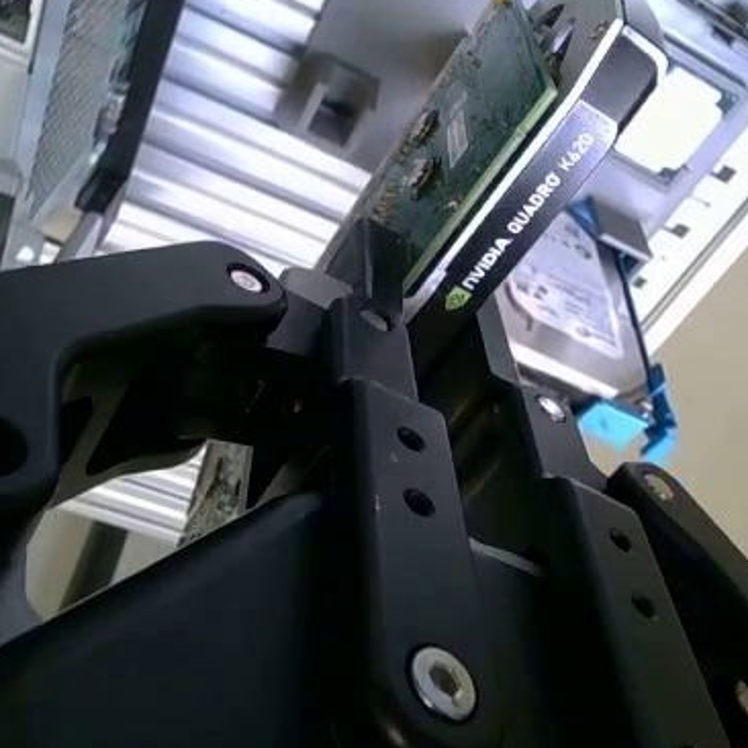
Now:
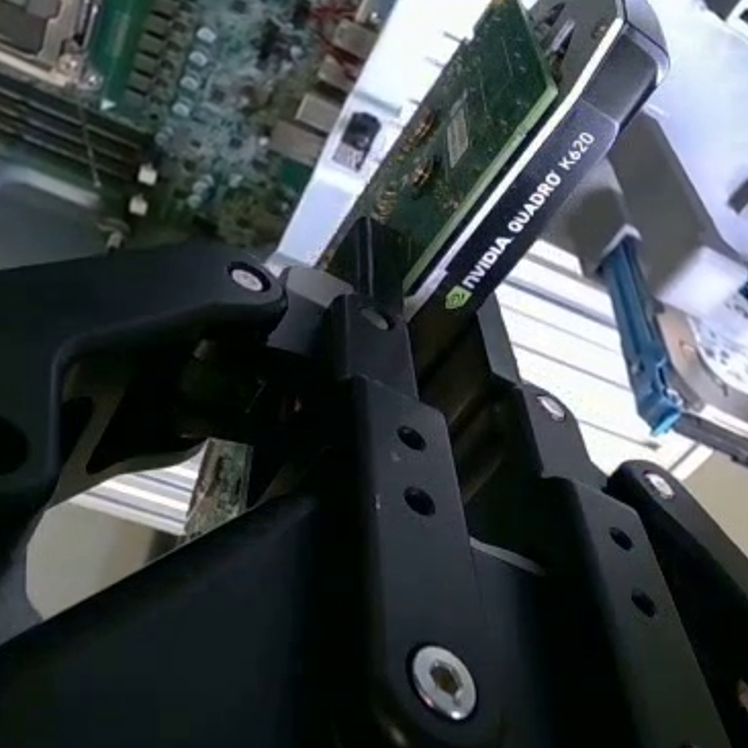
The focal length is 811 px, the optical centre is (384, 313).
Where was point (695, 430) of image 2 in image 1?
hidden
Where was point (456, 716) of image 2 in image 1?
on the gripper
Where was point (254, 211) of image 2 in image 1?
hidden
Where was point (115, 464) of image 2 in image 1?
on the gripper
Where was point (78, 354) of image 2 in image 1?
on the gripper
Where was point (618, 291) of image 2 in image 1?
hidden
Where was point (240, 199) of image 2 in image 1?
hidden
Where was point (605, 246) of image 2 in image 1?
hidden
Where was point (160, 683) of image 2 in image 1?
on the gripper
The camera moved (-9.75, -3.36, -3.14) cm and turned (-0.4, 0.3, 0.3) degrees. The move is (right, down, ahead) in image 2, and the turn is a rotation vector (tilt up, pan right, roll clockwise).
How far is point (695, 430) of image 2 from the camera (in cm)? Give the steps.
Same point in image 1: hidden, so can't triangulate
Depth by eye ≈ 35.3 cm
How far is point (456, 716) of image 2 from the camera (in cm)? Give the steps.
Same point in image 1: it moves with the camera, so can't triangulate
Depth by eye ≈ 6.2 cm
